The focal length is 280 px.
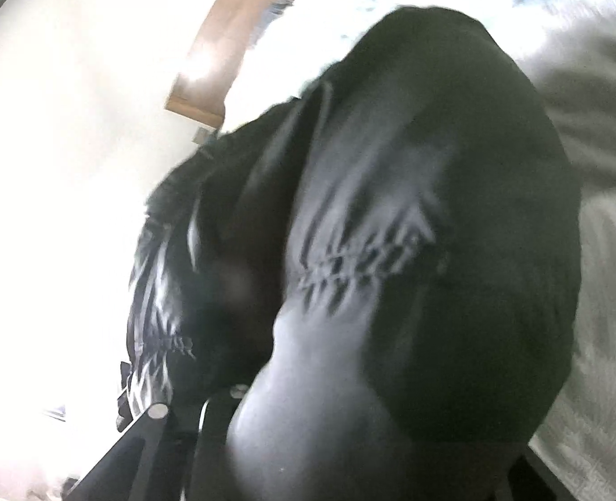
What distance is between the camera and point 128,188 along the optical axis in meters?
1.595

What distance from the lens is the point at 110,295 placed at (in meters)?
1.347

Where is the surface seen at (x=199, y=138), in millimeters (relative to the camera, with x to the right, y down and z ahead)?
(-804, -835, 1804)

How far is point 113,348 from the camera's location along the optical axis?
4.136 ft

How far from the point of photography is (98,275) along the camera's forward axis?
4.349 ft

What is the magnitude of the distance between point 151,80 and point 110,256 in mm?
1147

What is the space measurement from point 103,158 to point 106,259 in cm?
74.7

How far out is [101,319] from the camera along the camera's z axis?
126.6 cm

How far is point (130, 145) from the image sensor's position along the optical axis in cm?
161.8

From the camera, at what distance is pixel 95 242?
135.7cm

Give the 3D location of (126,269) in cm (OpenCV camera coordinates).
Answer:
(-115.4, 10.2, 146.4)

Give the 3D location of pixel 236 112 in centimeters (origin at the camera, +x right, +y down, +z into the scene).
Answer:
(-36.1, -68.5, 121.1)

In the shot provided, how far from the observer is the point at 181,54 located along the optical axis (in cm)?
117.6

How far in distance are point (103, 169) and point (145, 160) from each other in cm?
33.1

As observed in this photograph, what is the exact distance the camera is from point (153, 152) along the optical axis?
5.734 feet

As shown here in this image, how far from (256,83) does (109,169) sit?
125.7 cm
